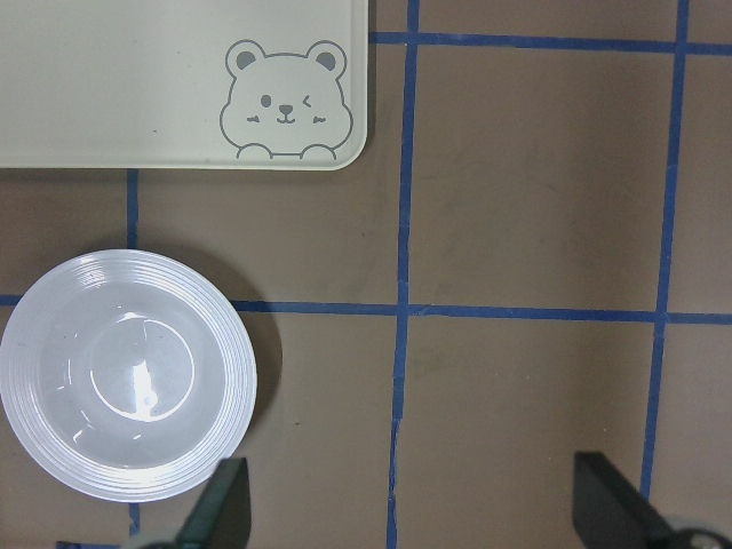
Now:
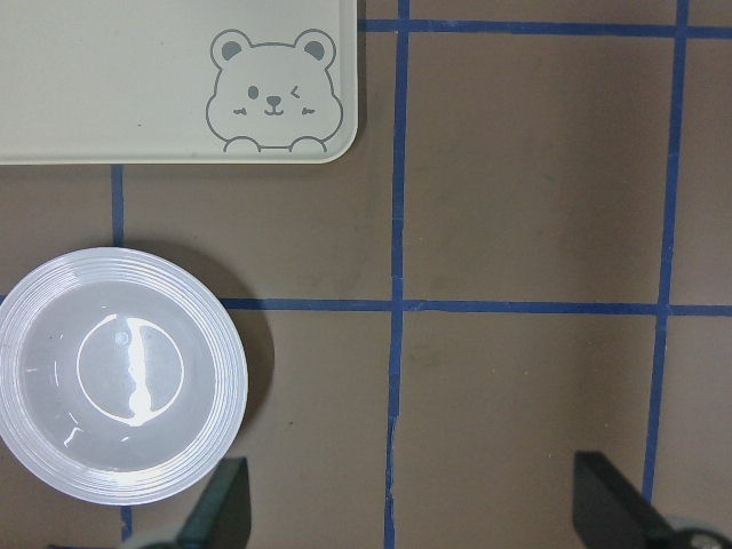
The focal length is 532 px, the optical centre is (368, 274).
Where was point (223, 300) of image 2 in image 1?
[234, 302]
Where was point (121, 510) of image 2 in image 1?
[130, 507]
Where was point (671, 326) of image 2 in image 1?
[669, 333]
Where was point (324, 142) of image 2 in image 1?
[334, 150]
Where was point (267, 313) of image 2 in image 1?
[275, 316]
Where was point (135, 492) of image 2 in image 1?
[143, 489]
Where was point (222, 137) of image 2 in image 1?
[235, 144]
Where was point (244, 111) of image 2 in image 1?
[257, 119]
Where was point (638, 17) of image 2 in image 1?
[639, 34]
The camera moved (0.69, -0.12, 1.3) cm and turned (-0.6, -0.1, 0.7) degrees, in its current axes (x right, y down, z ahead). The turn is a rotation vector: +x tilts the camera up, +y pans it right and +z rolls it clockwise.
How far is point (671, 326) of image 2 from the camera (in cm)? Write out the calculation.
Same point in image 1: (669, 333)
Lens distortion: small
Corrected for the turn = (669, 333) rotated by (0.6, 0.1, -0.7) degrees = (671, 324)
Parallax in y = 324 - 326 = -2 px, too small to triangulate
Estimated depth ≈ 47.9 cm
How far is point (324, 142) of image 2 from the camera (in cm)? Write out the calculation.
Same point in image 1: (334, 150)
Lens distortion: small
Corrected for the turn = (334, 150) rotated by (0.6, 0.1, -0.7) degrees = (333, 145)
Parallax in x = 333 - 324 = 9 px, too small to triangulate
Estimated depth ≈ 45.7 cm
